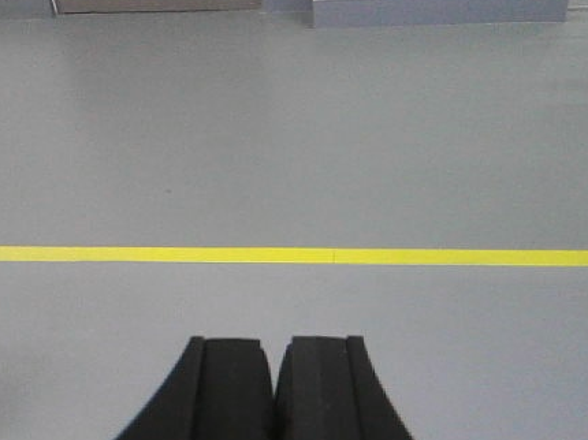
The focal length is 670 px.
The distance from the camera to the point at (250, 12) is 2.9 m.
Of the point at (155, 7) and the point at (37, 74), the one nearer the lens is the point at (37, 74).
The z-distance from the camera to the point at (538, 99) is 2.1 m.
